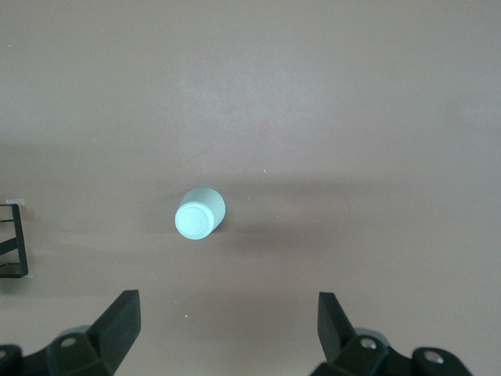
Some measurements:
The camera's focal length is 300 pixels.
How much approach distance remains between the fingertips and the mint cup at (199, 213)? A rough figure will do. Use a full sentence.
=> The forward offset of the mint cup at (199, 213) from the gripper's fingertips along the gripper's axis is 26 cm.
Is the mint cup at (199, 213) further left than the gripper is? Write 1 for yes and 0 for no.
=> 1
